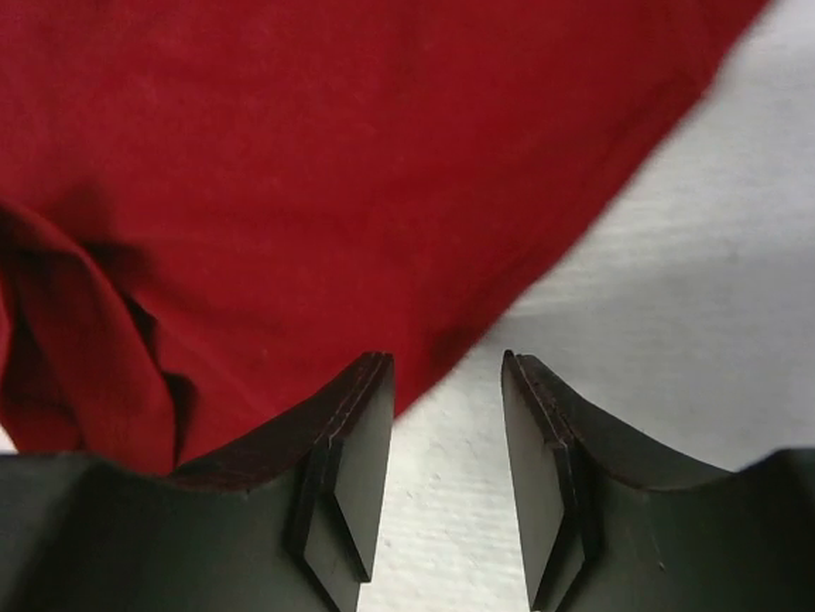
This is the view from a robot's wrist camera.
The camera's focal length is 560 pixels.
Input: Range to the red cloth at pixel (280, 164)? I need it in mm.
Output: about 172mm
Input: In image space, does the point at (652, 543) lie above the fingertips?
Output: no
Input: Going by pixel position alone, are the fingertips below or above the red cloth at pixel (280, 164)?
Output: below
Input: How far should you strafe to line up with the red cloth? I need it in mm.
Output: left by 49mm
